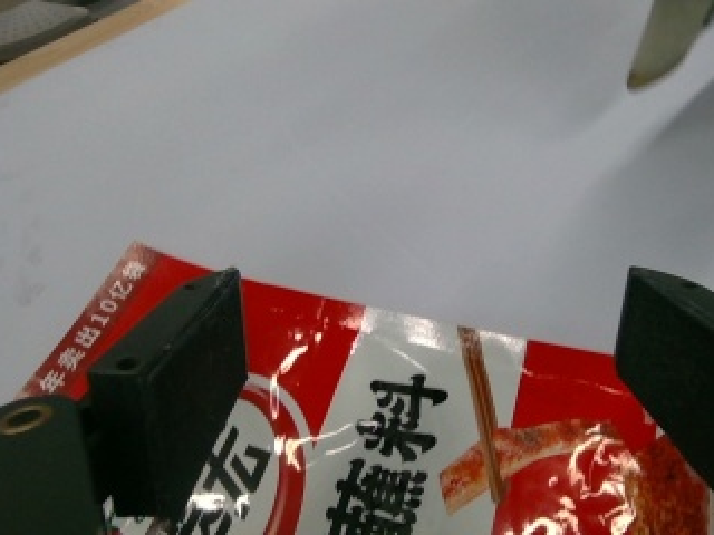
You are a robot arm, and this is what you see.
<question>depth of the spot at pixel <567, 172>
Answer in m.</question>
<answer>Estimated at 0.21 metres.</answer>
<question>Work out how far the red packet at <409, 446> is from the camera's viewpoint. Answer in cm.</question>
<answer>About 14 centimetres.</answer>
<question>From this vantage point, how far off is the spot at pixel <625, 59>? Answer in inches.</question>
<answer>Approximately 10 inches.</answer>
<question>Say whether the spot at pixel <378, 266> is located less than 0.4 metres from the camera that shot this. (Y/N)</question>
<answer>Y</answer>
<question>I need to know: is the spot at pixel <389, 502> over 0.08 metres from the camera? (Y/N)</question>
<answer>Y</answer>
